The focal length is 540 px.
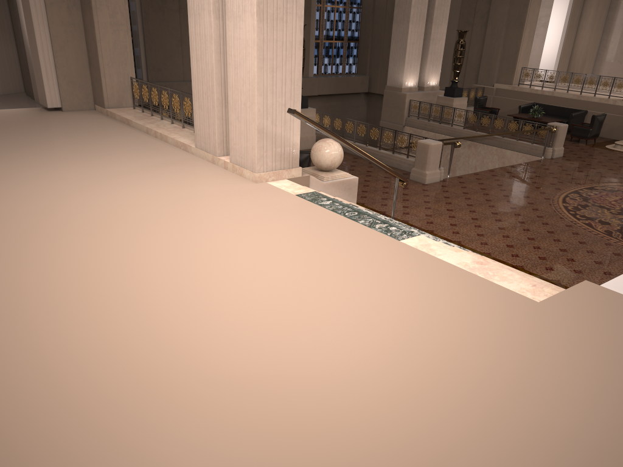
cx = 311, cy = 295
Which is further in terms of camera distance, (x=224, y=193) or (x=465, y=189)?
(x=465, y=189)

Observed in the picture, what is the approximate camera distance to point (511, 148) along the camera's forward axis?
1434cm

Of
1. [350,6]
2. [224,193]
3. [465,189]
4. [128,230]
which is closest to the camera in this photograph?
[128,230]

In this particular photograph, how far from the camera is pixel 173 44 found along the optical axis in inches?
729

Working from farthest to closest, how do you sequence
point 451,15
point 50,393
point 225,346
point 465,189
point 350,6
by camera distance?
point 350,6
point 451,15
point 465,189
point 225,346
point 50,393

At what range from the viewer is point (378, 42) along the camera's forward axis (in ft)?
76.6

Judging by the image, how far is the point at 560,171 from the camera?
491 inches

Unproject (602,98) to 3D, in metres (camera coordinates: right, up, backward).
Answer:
(9.02, 6.08, -16.60)

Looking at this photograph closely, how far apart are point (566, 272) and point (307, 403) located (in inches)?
219

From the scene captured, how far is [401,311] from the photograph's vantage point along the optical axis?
13.5 feet

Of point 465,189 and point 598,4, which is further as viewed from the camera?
point 598,4

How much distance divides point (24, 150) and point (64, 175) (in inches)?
65.9

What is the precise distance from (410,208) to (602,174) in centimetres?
589

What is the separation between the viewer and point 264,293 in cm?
430

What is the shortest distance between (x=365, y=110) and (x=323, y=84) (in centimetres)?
338

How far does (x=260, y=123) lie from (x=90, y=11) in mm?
5968

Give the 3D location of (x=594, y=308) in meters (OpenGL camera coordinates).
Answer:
(2.28, -0.11, -4.31)

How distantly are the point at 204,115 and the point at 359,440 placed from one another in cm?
621

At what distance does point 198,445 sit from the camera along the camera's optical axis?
2762 mm

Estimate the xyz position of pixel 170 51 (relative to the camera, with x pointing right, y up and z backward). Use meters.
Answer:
(-4.88, 8.42, -18.57)

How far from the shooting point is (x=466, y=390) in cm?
327

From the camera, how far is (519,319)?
409 centimetres

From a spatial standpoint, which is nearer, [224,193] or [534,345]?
[534,345]
